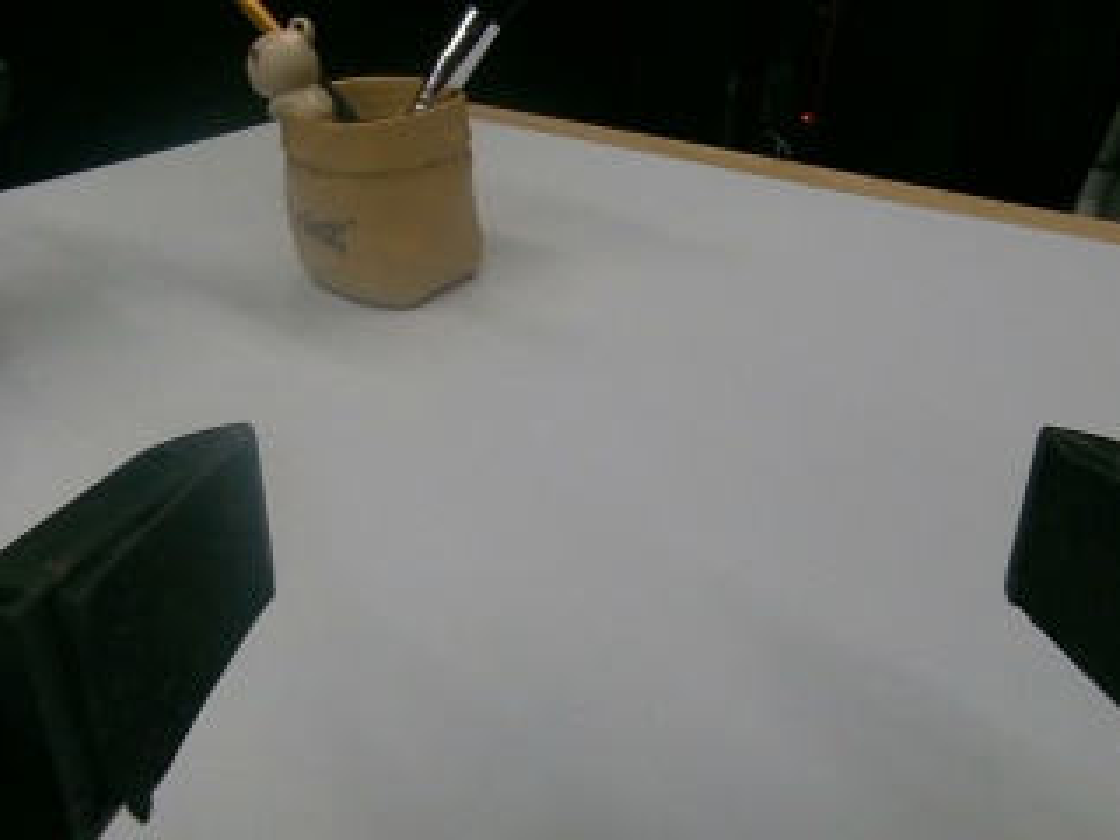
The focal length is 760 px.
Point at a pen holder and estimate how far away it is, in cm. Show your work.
Position in the image: (383, 201)
Edges: (287, 203), (471, 182)
Apparent size = √((471 − 287)² + (203 − 182)²) = 185 px
Actual size ≈ 7.7 cm
Depth = focal length × actual size / apparent size = 760 × 7.7 / 185 = 31.6 cm
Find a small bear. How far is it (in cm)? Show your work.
Position in the image: (285, 71)
Edges: (254, 81), (318, 64)
Apparent size = √((318 − 254)² + (81 − 64)²) = 66 px
Actual size ≈ 2.5 cm
Depth = focal length × actual size / apparent size = 760 × 2.5 / 66 = 28.8 cm
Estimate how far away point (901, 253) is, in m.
0.35
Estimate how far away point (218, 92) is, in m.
0.65
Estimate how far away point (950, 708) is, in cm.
15.8
